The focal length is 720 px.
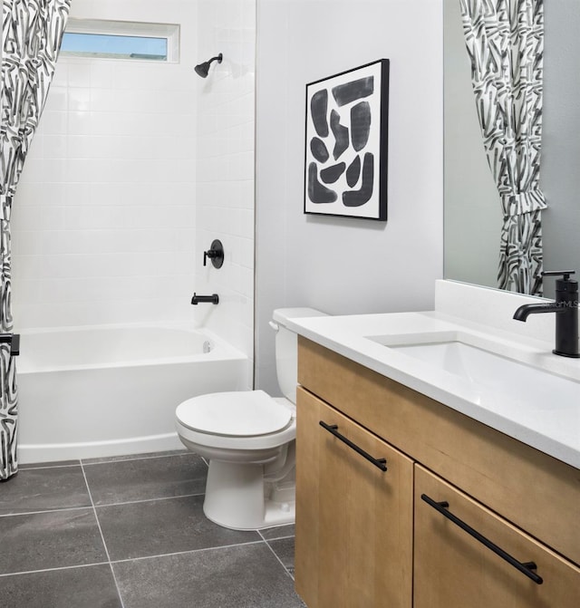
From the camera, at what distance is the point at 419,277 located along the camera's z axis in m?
2.42

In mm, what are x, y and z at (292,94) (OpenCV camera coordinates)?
(10, -965, 3320)

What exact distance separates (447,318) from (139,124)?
2850mm

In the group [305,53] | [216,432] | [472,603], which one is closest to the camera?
[472,603]

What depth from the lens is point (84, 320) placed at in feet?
14.3

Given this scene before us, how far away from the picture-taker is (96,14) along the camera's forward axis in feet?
13.7

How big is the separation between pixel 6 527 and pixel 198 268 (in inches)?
85.1

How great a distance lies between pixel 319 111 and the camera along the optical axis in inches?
118

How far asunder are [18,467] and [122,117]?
2.14 meters

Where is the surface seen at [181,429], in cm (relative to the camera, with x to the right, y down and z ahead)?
(-40, 47, 268)

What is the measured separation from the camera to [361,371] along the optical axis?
167 centimetres

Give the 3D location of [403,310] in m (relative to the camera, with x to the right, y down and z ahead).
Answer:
(0.40, 0.02, 2.53)

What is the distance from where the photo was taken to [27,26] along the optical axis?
3025mm

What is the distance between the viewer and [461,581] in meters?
1.28

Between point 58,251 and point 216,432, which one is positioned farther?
point 58,251

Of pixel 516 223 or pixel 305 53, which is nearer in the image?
pixel 516 223

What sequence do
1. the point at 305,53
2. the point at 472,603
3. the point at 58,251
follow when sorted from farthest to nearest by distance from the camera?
1. the point at 58,251
2. the point at 305,53
3. the point at 472,603

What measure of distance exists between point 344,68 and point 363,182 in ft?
1.66

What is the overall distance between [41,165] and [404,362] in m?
3.28

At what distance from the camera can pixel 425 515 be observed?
4.60 ft

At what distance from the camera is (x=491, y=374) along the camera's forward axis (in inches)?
66.9

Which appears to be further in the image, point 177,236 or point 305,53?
point 177,236

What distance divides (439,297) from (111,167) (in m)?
2.74
